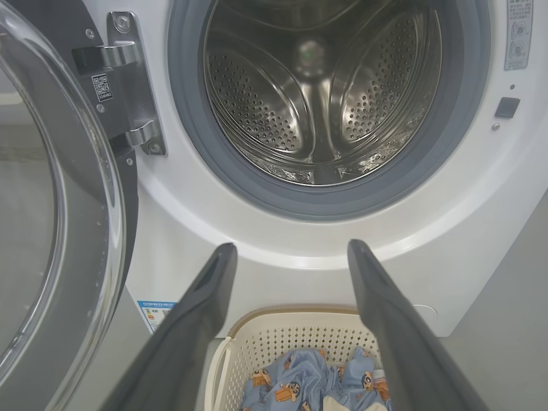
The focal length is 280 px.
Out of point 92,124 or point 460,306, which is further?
point 460,306

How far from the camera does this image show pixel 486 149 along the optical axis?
1.009ft

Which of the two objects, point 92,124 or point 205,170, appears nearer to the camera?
point 92,124

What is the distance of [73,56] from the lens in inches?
8.16

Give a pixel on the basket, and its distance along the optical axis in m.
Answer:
(288, 337), 0.476 m

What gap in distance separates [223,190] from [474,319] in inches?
23.26

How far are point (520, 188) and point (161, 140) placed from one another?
0.432 m

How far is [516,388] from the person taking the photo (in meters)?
0.449

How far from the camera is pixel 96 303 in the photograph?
194mm

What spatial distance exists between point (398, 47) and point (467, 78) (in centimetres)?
33.3

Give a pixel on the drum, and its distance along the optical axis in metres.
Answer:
(323, 97), 0.595 metres

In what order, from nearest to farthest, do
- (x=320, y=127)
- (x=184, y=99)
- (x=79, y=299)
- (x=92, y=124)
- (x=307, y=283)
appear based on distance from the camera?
(x=92, y=124), (x=79, y=299), (x=184, y=99), (x=307, y=283), (x=320, y=127)

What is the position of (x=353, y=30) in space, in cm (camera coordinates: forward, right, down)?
(52.1, 15.3, -34.1)

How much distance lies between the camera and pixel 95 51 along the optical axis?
0.734 feet

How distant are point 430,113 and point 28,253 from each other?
0.415 meters

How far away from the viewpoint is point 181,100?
11.64 inches

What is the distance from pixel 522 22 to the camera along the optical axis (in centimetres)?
23.1

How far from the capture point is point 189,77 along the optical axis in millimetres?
282

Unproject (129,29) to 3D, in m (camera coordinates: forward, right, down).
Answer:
(0.254, -0.130, -0.159)
